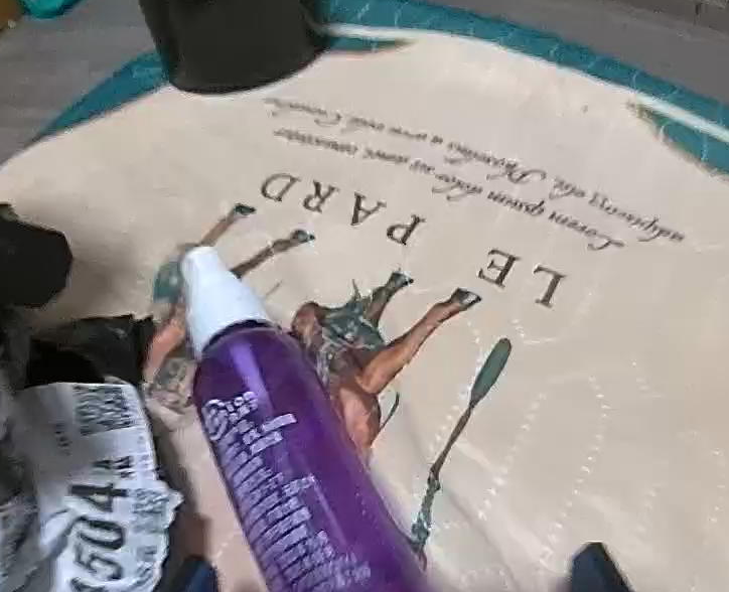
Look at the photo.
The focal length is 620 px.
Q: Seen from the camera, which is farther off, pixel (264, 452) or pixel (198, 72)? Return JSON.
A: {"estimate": "pixel (198, 72)"}
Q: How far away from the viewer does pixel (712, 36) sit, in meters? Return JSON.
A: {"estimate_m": 0.699}
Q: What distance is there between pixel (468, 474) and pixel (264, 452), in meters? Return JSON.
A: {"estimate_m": 0.054}
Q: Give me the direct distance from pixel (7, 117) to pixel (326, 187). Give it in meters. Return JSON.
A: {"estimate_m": 0.773}
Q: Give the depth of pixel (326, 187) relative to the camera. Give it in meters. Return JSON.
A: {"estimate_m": 0.217}
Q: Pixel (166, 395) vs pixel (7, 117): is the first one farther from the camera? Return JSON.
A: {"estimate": false}
